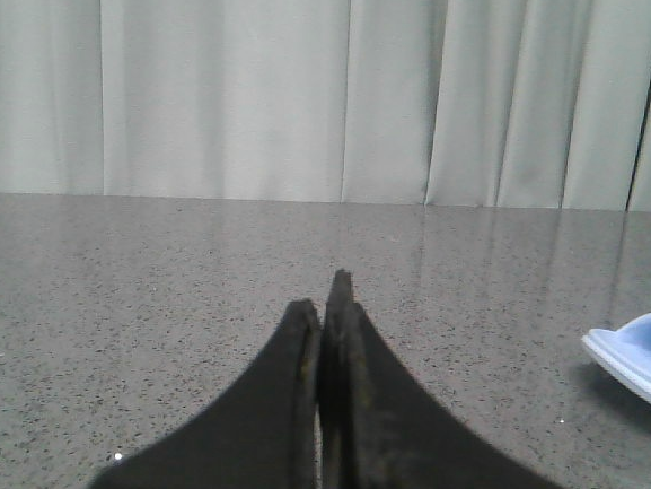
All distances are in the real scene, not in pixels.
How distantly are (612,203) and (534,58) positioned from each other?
237 mm

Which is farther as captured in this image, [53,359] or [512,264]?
[512,264]

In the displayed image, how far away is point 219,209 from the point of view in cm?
69.2

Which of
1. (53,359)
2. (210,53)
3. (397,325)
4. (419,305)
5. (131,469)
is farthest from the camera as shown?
(210,53)

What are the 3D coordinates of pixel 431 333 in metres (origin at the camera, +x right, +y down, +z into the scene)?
(0.075, 0.062, 0.392)

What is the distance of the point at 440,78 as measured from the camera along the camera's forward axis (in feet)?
2.303

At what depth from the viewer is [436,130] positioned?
72.2cm

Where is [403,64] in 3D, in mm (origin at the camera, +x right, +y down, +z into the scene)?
(100, -230, 698)

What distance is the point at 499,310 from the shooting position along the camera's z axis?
1.431 ft

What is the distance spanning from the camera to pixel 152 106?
70.2 cm

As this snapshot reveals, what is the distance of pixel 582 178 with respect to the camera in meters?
0.767

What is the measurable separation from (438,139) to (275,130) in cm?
21.5

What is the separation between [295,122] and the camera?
0.716m

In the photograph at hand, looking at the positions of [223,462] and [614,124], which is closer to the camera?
[223,462]

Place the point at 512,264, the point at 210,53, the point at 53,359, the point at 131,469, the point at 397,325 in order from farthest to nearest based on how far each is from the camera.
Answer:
the point at 210,53
the point at 512,264
the point at 397,325
the point at 53,359
the point at 131,469

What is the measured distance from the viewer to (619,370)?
0.296 metres

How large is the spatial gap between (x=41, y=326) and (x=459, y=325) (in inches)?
11.41

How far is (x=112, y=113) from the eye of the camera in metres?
0.701

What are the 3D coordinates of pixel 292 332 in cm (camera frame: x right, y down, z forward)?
(-0.6, 1.6, 10.4)

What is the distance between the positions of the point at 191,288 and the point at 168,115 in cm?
33.8

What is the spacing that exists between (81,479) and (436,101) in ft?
1.984

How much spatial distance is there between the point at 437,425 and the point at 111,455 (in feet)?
0.763

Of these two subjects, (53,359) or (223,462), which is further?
(53,359)
